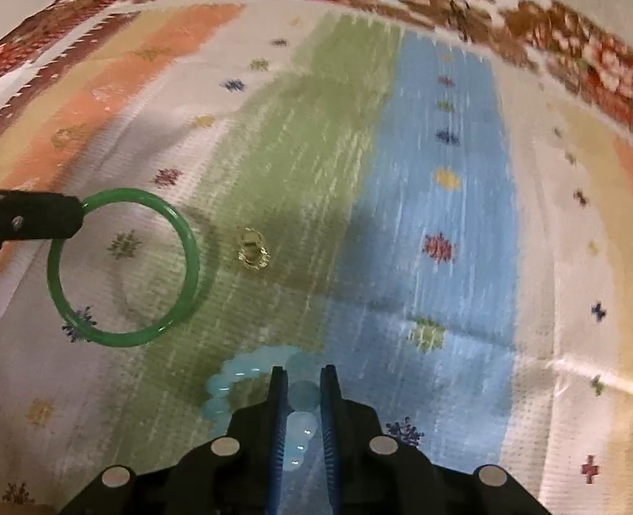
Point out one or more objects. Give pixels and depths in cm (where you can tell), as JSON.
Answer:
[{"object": "pale blue bead bracelet", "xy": [237, 376]}, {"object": "cloth", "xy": [450, 278], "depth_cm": 20.4}]

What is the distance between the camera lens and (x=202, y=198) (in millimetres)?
223

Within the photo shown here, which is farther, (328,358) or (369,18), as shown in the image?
(369,18)

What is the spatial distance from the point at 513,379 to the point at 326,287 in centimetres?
12.3

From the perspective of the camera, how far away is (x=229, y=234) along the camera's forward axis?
0.209m

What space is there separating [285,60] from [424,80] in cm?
14.4

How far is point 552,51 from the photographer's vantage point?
47.2cm

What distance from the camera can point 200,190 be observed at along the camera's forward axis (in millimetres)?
226

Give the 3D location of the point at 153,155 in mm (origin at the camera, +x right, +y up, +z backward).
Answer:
(-122, 80, -242)

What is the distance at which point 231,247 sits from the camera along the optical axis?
20.5 cm

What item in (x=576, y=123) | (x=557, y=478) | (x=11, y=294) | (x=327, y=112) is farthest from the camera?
(x=576, y=123)

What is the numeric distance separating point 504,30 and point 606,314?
0.559 m

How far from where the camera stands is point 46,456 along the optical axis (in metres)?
0.129

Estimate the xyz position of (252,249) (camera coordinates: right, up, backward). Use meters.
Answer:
(-0.037, 0.005, -0.205)

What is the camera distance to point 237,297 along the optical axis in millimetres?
190

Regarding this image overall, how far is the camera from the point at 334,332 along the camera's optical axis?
0.183m

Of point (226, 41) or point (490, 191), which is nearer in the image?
point (490, 191)

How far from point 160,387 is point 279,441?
108mm
